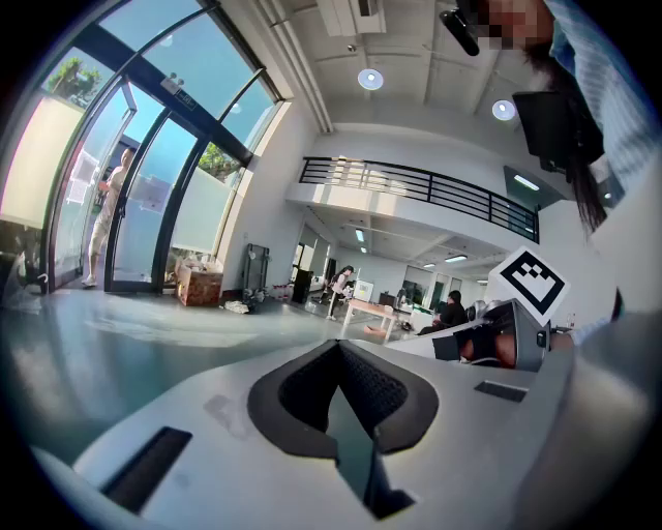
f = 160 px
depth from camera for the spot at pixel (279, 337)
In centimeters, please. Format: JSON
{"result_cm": 183.4}
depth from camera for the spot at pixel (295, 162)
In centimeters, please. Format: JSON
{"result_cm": 340.6}
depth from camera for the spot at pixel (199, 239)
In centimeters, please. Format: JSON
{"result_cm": 209.2}
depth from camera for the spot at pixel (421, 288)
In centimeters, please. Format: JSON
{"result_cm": 519.5}
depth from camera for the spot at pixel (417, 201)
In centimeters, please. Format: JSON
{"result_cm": 277.2}
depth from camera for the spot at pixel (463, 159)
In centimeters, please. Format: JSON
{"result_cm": 268.3}
